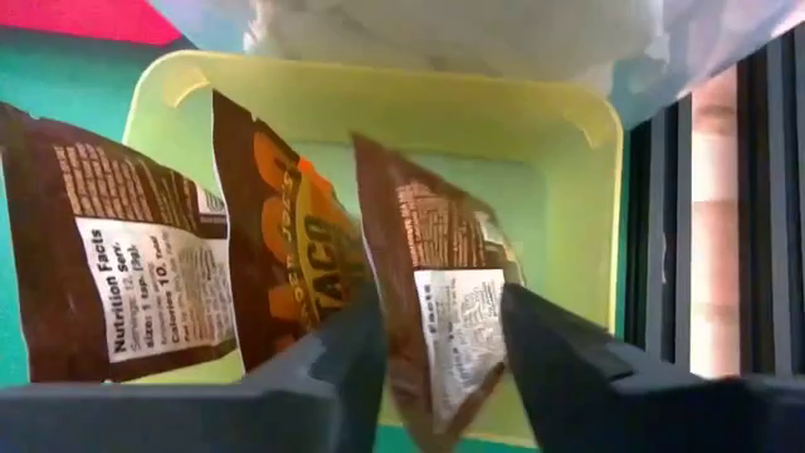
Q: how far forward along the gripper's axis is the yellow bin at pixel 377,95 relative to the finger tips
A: 9.5cm more.
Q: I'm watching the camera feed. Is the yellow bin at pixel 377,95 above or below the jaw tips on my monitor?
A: In the image, the yellow bin at pixel 377,95 is above the jaw tips.
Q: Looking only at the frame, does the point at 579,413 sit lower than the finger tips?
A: Yes.
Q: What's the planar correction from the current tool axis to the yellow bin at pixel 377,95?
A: It's 2.4cm to the left and 4.9cm up in the gripper's frame.
